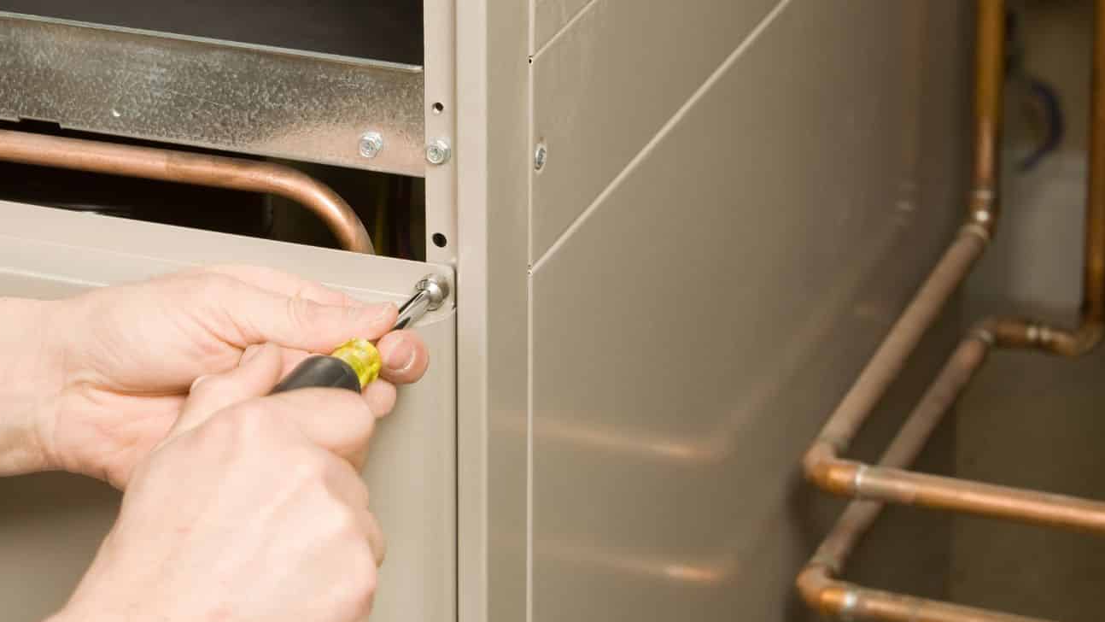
The camera sees the screwdriver located at (362, 351) at a depth of 1123mm.
